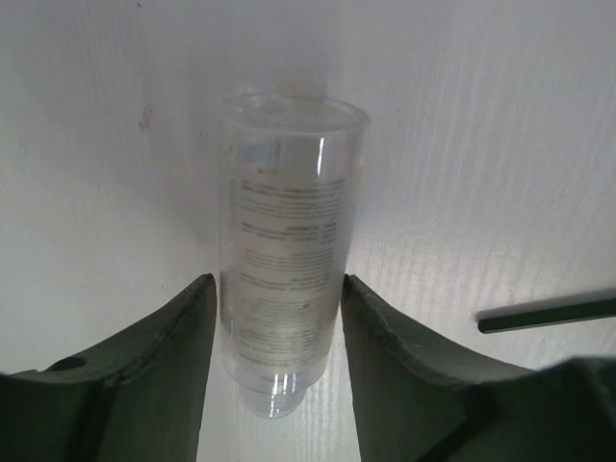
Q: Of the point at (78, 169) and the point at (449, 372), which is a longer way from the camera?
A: The point at (78, 169)
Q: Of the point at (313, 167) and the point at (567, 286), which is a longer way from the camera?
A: The point at (567, 286)
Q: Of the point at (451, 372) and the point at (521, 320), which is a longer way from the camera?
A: The point at (521, 320)
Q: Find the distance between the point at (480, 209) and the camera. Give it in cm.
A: 15.0 cm
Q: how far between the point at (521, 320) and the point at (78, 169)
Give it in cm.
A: 18.2 cm
